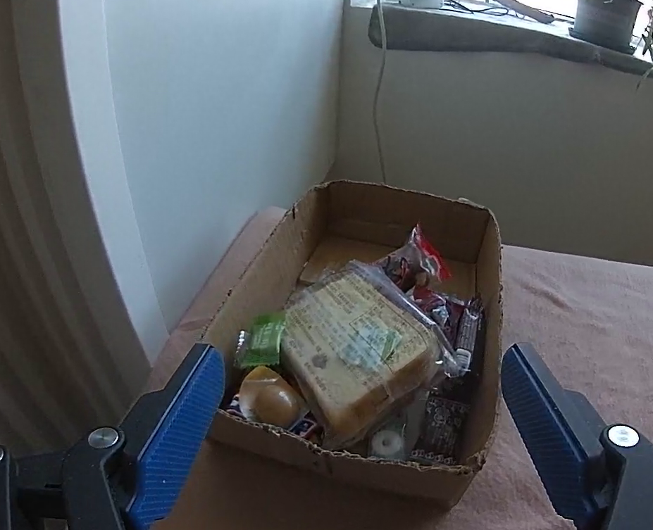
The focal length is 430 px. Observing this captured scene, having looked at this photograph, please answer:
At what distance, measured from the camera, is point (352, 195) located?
1.335 feet

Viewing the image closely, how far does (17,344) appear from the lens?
0.306 m

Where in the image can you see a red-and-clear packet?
(417, 255)

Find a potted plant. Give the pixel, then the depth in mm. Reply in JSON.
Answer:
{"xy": [607, 8], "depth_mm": 569}

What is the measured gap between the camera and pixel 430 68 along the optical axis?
709mm

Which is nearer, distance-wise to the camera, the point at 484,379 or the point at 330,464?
the point at 330,464

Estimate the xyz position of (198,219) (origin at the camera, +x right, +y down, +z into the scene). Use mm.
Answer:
(-110, -38, 358)

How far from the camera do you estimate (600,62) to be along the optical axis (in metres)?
0.610

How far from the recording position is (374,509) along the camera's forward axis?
22.3 cm

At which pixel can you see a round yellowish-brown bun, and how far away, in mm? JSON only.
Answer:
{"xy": [269, 399], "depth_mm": 240}

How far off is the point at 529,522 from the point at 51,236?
0.341 metres

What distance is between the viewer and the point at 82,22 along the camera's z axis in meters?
0.165

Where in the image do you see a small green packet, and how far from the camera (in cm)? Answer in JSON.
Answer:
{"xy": [261, 338], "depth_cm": 27.8}

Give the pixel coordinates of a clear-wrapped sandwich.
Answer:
(357, 349)

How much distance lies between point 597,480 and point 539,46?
2.576 ft

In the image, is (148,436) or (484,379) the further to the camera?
(484,379)

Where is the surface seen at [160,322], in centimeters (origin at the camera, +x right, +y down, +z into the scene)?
(-12.6, 4.5, 31.1)

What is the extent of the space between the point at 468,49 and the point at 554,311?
1.763 ft

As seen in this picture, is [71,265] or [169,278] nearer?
[71,265]

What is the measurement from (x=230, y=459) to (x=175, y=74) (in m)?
0.259

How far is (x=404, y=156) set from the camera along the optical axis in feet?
2.667

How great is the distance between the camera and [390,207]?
402mm

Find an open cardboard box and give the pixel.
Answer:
(488, 272)
